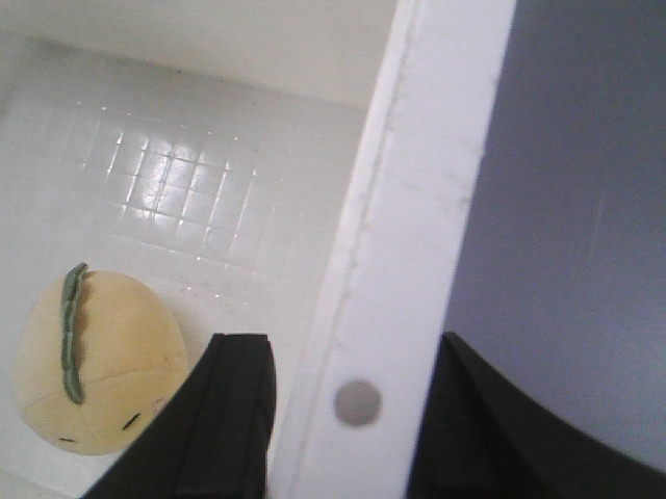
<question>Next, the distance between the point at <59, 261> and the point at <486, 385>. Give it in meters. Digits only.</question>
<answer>0.300</answer>
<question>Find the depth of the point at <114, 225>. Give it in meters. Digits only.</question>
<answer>0.322</answer>
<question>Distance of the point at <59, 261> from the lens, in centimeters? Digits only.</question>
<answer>31.8</answer>
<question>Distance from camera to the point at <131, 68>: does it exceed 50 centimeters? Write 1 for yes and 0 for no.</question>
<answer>0</answer>
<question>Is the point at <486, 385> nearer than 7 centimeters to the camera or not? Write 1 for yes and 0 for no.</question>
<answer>0</answer>
